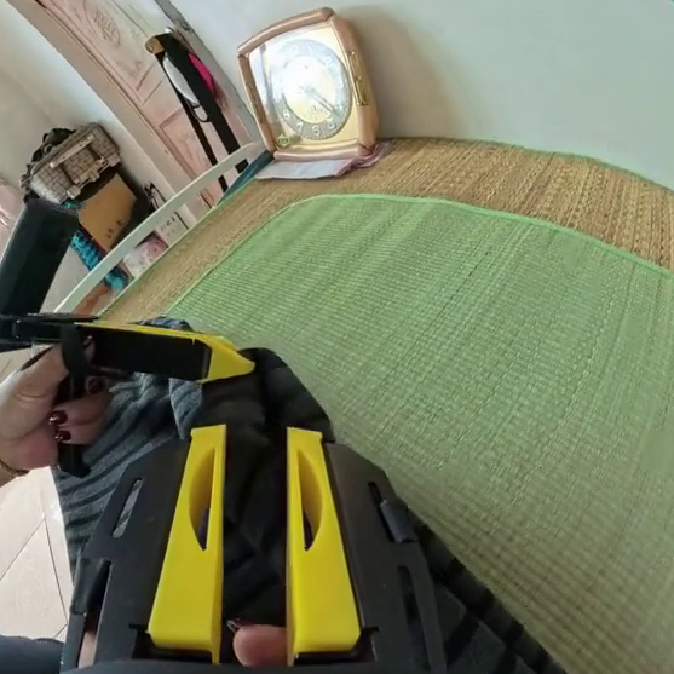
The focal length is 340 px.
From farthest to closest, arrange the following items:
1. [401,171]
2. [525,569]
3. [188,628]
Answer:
1. [401,171]
2. [525,569]
3. [188,628]

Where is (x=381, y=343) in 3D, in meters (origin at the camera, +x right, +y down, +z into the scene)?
(0.048, 0.005, 0.373)

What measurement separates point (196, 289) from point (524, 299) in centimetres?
52.3

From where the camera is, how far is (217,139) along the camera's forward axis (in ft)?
3.59

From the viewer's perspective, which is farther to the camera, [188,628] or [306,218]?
[306,218]

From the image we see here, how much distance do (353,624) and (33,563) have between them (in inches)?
74.00

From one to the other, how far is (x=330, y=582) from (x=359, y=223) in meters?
0.56

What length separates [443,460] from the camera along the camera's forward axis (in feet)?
0.86

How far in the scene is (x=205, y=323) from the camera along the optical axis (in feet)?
1.69

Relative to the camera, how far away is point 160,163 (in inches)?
66.90

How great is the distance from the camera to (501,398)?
11.28 inches

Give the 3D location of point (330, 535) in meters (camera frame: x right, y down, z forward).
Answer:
(0.000, 0.046, 0.071)

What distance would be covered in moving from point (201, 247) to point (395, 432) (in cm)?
64.4

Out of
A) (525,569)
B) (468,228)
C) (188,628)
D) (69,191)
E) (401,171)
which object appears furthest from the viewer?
(69,191)

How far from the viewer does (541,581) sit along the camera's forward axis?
0.580 feet

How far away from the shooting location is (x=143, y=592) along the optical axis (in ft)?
0.15

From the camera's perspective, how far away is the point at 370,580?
0.06m

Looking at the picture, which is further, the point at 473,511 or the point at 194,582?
the point at 473,511

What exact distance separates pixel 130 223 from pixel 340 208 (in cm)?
198.9

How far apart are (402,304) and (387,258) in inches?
3.73

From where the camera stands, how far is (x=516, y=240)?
424 mm

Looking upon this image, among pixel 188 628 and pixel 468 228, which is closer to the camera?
pixel 188 628

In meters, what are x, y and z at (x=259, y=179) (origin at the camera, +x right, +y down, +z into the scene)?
(-0.191, -0.448, 0.918)
